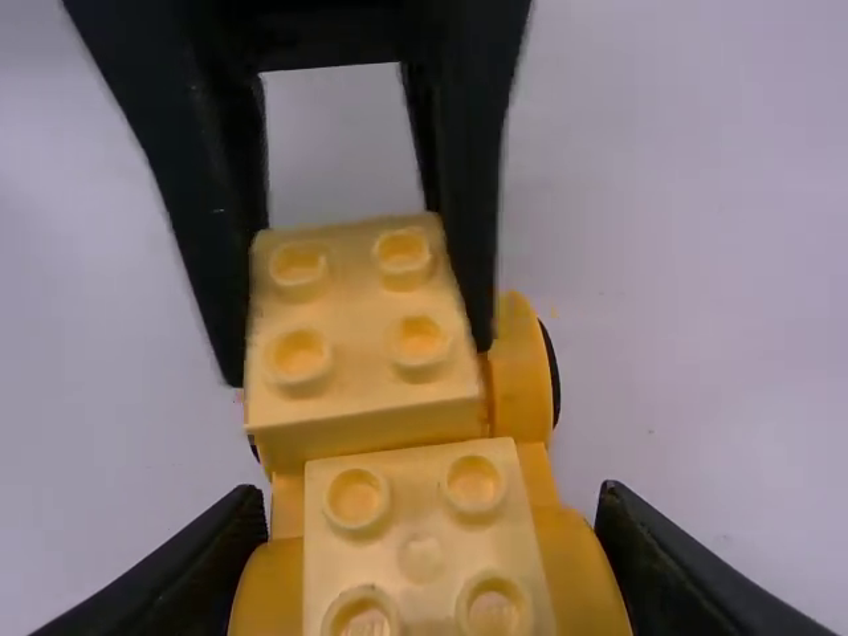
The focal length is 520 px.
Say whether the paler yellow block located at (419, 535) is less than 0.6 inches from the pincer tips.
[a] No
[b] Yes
[a] No

